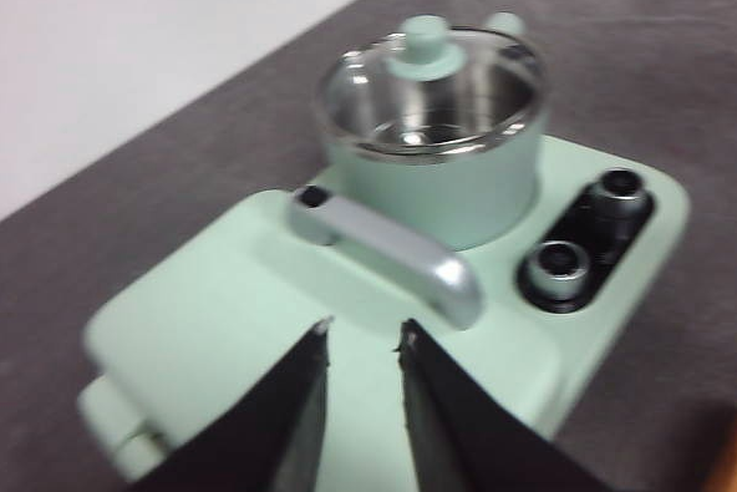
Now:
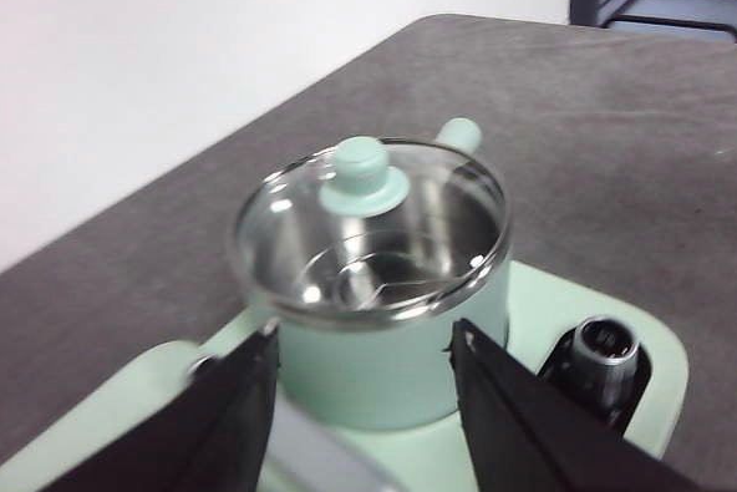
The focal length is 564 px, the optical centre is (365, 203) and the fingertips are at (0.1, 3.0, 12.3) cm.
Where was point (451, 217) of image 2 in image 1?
[493, 94]
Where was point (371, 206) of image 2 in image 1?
[433, 72]
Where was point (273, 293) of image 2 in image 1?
[355, 136]
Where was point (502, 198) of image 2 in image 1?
[540, 74]
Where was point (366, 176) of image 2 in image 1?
[431, 46]
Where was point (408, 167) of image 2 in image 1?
[463, 45]
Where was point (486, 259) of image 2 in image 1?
[522, 114]
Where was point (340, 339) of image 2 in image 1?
[407, 170]
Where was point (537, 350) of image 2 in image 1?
[563, 200]
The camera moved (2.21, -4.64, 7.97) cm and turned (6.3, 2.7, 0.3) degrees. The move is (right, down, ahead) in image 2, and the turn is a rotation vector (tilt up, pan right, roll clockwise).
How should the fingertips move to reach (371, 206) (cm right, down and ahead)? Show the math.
In image 1: (433, 72)
Lens distortion: small
With the camera's turn undone = (433, 72) rotated by (-6.3, -2.7, -0.3) degrees = (405, 136)
Parallax in y = 136 − 206 = -70 px
Pixels from centre = 136 − 203 = -67 px
Depth = (focal length × move down − pixels from centre × move ahead) / parallax = (564 × (-4.64) − (-67) × 7.97) / (-70) = (-2616.96 − (-533.99)) / (-70) = -2082.97 / (-70) = 29.8 cm
Right of the camera = (x − centre x) × depth / focal length = (371 − 365) × 29.8 / 564 = 0.3 cm
Down from the camera = (y − centre y) × depth / focal length = (206 − 203) × 29.8 / 564 = 0.2 cm
Offset = (right, down, depth) − fingertips = (0.3, 0.2, 29.8) − (0.1, 3.0, 12.3) = (0.2, -2.8, 17.5) cm
If I closed now, would that point be between the fingertips? no
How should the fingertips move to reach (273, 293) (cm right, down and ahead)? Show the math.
In image 1: (355, 136)
Lens distortion: small
With the camera's turn undone = (355, 136) rotated by (-6.3, -2.7, -0.3) degrees = (328, 198)
Parallax in y = 198 − 293 = -95 px
Pixels from centre = 198 − 203 = -5 px
Depth = (focal length × move down − pixels from centre × move ahead) / parallax = (564 × (-4.64) − (-5) × 7.97) / (-95) = (-2616.96 − (-39.85)) / (-95) = -2577.11 / (-95) = 27.1 cm
Right of the camera = (x − centre x) × depth / focal length = (273 − 365) × 27.1 / 564 = -4.4 cm
Down from the camera = (y − centre y) × depth / focal length = (293 − 203) × 27.1 / 564 = 4.3 cm
Offset = (right, down, depth) − fingertips = (-4.4, 4.3, 27.1) − (0.1, 3.0, 12.3) = (-4.5, 1.3, 14.8) cm
If I closed now, would that point be between the fingertips? no
